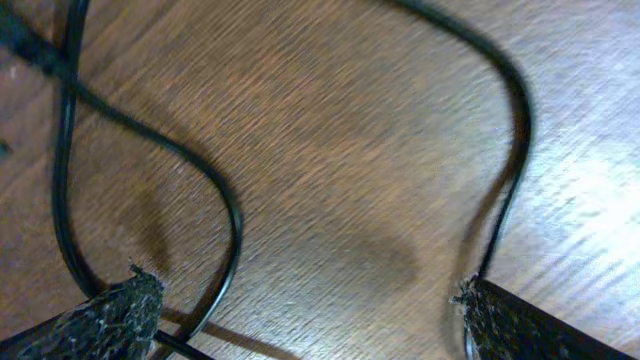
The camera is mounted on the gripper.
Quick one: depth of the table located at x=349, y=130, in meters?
0.099 meters

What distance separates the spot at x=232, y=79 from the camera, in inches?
3.7 inches

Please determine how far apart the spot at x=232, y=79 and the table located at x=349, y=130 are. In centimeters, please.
3.7 centimeters

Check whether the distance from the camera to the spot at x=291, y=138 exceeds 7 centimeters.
Yes

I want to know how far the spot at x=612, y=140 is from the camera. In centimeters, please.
10.4 centimeters

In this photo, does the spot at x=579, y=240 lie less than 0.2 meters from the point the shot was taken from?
Yes

